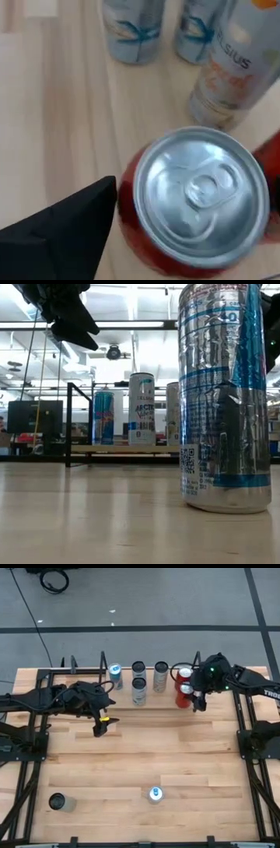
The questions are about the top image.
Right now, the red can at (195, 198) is 0.6 in from the gripper tips.
